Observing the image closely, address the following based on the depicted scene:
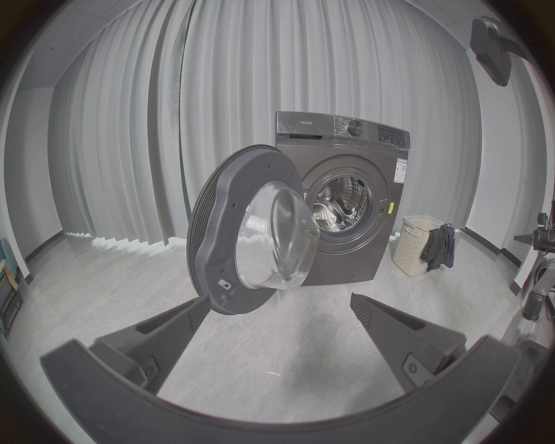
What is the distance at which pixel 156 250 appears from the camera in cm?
106.9

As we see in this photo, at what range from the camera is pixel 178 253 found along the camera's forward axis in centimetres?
105.8

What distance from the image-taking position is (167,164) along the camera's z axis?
2.985ft

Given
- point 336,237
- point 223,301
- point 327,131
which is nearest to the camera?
point 223,301

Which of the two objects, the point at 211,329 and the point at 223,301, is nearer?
the point at 223,301

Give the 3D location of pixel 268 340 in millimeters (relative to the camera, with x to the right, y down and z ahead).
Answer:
(-34, 489, 520)

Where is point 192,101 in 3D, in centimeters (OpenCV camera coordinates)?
(-59.8, -85.0, 79.8)

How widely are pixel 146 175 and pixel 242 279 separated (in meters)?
1.100

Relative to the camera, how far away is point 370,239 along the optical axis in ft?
2.171

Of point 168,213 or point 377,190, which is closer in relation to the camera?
point 377,190

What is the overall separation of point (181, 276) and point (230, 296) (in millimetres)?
784

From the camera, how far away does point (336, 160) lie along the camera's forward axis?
531 mm

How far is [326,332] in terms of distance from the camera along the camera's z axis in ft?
1.776

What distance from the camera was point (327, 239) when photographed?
2.182ft

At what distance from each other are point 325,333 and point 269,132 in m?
1.153

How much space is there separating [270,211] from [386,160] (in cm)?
56.6

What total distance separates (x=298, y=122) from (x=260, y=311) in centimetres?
81.9

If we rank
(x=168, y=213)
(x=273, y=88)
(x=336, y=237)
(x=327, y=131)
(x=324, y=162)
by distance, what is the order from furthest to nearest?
(x=168, y=213), (x=273, y=88), (x=336, y=237), (x=324, y=162), (x=327, y=131)

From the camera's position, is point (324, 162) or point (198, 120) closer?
point (324, 162)

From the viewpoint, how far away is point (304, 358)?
0.445 meters

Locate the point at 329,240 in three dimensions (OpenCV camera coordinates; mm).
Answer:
(244, 88, 667)

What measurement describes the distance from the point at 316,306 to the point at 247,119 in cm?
119.7

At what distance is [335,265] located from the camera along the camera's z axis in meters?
0.723
